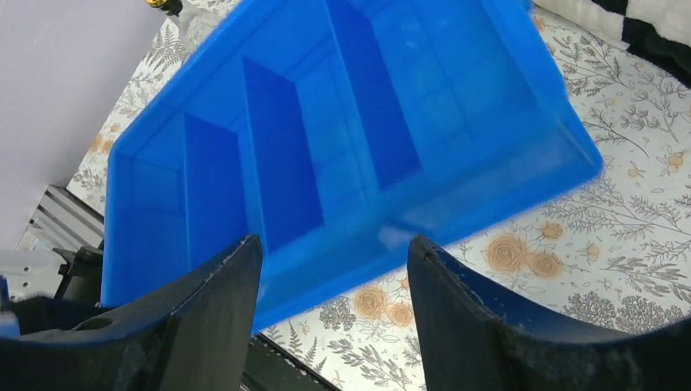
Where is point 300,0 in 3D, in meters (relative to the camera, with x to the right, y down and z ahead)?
(-0.030, -0.132, 0.287)

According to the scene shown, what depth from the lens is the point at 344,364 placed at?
0.533 metres

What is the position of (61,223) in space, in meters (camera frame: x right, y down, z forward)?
(-0.515, 0.051, 0.766)

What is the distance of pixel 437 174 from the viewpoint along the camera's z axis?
0.639ft

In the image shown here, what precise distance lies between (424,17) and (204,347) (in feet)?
0.809

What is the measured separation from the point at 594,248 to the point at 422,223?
36.6cm

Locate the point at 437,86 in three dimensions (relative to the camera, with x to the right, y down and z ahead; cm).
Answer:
(5.4, -6.5, 25.6)

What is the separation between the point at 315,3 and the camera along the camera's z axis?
0.291 meters

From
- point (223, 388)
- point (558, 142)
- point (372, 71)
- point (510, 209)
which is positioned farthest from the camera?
point (372, 71)

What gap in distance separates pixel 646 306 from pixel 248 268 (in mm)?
471

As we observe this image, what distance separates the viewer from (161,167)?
1.362 ft

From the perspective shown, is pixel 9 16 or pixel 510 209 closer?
pixel 510 209

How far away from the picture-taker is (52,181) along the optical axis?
0.810m

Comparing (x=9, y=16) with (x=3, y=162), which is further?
(x=3, y=162)

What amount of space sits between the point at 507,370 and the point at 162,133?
378 millimetres

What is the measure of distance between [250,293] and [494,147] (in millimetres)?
114

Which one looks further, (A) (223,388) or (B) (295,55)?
(B) (295,55)

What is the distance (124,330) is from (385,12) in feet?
0.902

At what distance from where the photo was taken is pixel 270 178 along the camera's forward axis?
28.1 cm

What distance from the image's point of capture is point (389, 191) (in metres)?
0.211

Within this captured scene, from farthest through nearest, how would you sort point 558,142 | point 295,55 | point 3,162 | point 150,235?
point 3,162, point 150,235, point 295,55, point 558,142

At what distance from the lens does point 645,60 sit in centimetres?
50.2

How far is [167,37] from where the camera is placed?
80.3cm
